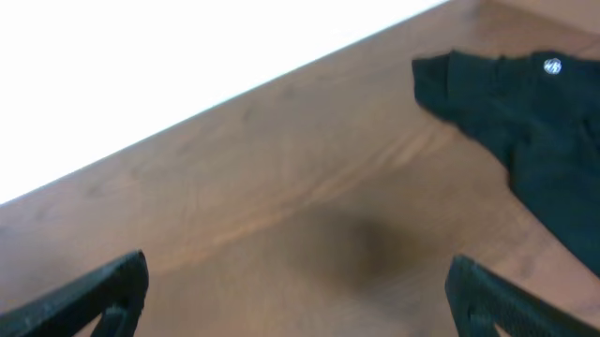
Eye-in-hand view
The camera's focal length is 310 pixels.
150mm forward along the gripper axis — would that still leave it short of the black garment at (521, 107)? yes
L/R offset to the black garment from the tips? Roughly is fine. right by 284mm
